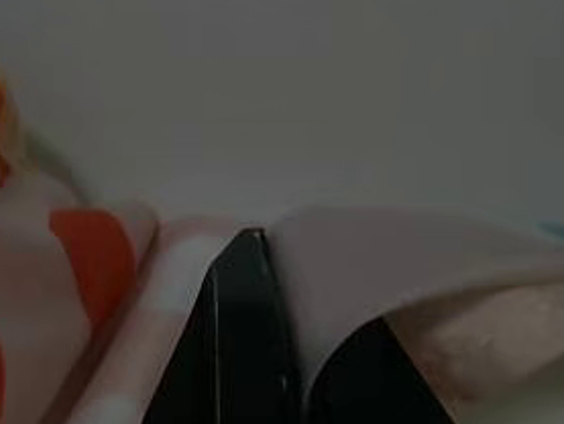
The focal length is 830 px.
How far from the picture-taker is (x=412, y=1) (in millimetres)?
335

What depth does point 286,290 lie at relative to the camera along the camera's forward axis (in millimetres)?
93

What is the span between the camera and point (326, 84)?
34.7cm

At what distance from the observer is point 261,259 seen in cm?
9.7

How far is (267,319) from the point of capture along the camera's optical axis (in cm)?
8.6

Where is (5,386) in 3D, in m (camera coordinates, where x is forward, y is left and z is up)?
(0.155, 0.052, -0.033)

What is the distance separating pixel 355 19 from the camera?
0.338 m

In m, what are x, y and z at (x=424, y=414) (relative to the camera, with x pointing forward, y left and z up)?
(0.079, -0.013, -0.018)

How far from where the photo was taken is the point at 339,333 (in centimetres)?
8.6

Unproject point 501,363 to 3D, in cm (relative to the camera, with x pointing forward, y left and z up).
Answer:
(10.4, -2.6, -1.8)

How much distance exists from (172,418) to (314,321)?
0.062ft

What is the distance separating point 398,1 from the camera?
13.20 inches

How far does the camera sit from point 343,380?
0.081m
